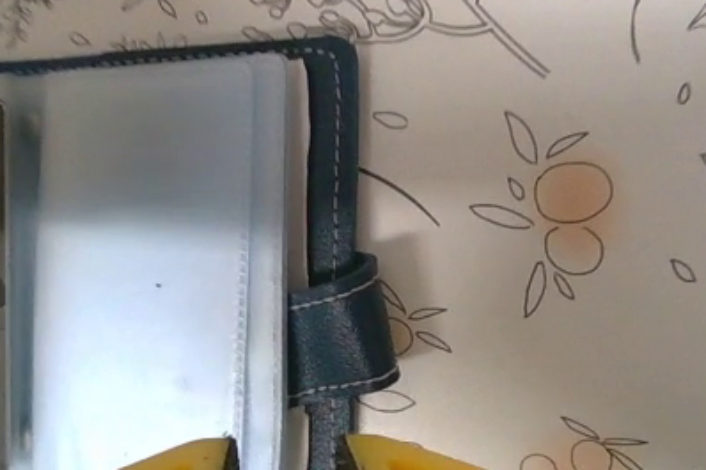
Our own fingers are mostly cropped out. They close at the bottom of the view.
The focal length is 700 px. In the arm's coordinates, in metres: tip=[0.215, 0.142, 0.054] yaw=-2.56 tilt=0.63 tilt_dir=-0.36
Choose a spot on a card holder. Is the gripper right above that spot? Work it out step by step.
Card holder: pixel (339, 350)
Where the gripper would land: (363, 407)
Offset right in the picture ≈ -0.004 m
Offset up in the picture ≈ 0.010 m
Picture right, in the arm's axes = (cos(yaw), sin(yaw)) = (cos(-2.56), sin(-2.56)) = (-0.836, -0.549)
Picture up, in the arm's axes = (-sin(yaw), cos(yaw)) = (0.549, -0.836)
Move = offset right * picture right + offset up * picture up = -0.004 * (-0.836, -0.549) + 0.010 * (0.549, -0.836) = (0.009, -0.006) m
New position = tip + move = (0.215, 0.142) + (0.009, -0.006) = (0.224, 0.136) m
Length of the move = sqrt(0.009^2 + (-0.006)^2) = 0.011 m
Lined up (within 0.02 m)? 0.011 < 0.02, so yes
